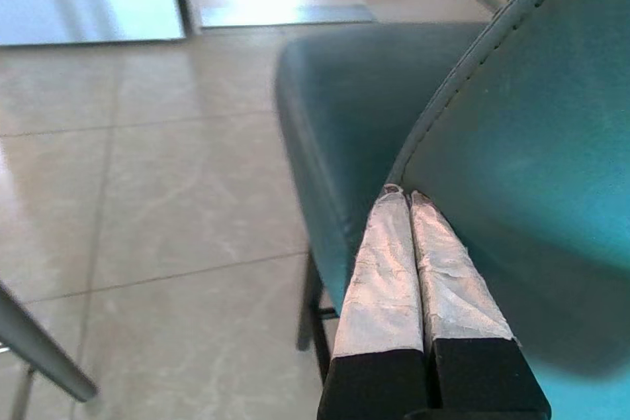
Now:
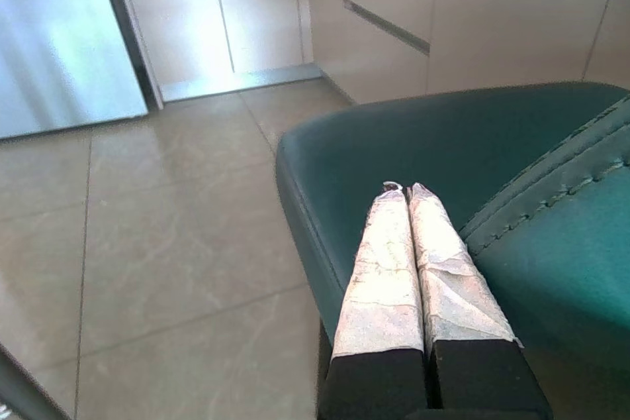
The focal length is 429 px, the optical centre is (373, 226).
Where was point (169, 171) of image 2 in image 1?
[199, 105]
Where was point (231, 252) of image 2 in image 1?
[254, 203]
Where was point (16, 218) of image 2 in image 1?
[40, 134]
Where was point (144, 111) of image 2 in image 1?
[179, 35]
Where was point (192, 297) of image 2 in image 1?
[209, 245]
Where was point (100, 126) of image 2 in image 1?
[133, 45]
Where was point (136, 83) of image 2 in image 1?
[174, 3]
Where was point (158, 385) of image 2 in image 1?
[165, 333]
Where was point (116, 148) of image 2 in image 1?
[147, 72]
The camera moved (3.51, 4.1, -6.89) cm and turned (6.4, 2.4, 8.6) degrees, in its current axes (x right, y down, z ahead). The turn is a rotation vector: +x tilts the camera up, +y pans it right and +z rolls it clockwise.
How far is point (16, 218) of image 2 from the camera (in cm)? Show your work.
In image 1: (40, 134)
Lens distortion: too large to triangulate
Depth by eye ≈ 123.4 cm
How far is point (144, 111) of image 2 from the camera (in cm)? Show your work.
In image 1: (179, 35)
Lens distortion: small
With the camera's turn undone = (179, 35) rotated by (-6.4, -2.4, -8.6) degrees = (142, 118)
Shift in y = 118 − 111 = 7 px, too small to triangulate
Depth by eye ≈ 171.5 cm
